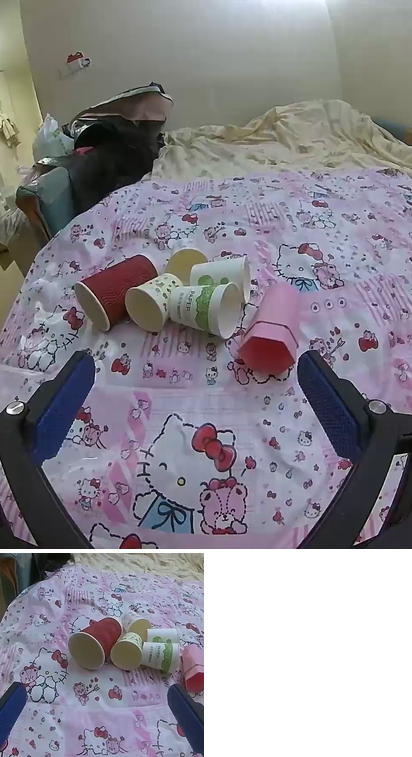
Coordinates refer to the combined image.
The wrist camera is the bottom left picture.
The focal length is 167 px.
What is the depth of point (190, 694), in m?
0.316
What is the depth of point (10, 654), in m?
0.355
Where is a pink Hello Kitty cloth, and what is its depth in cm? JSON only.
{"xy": [95, 720], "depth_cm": 26.2}
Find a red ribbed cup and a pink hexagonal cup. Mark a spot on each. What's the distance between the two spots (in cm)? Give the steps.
Red ribbed cup: pixel (95, 643), depth ≈ 31.2 cm
Pink hexagonal cup: pixel (195, 670), depth ≈ 30.2 cm
Gap across the image ≈ 21.9 cm
Depth gap = 31.2 − 30.2 = 1.0 cm
Distance = √(gap across the image² + depth gap²) = √(21.9² + 1.0²) = 21.9 cm
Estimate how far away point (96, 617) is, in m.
0.513
